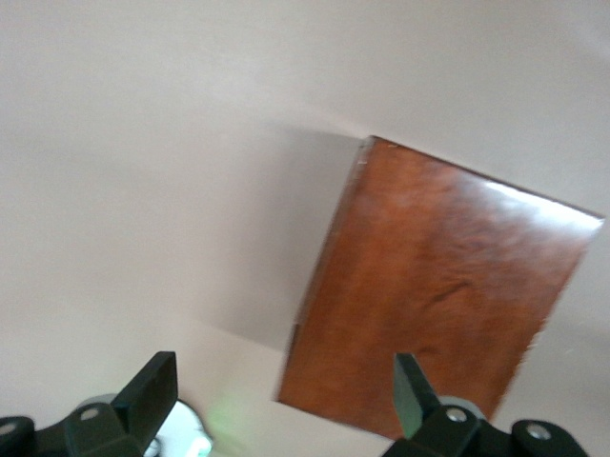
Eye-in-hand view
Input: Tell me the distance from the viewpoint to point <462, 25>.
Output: 54.3 cm.
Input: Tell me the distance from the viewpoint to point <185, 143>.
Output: 61.8 cm.
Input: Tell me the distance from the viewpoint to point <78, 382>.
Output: 74.0 cm.
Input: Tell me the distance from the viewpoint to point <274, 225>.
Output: 63.3 cm.
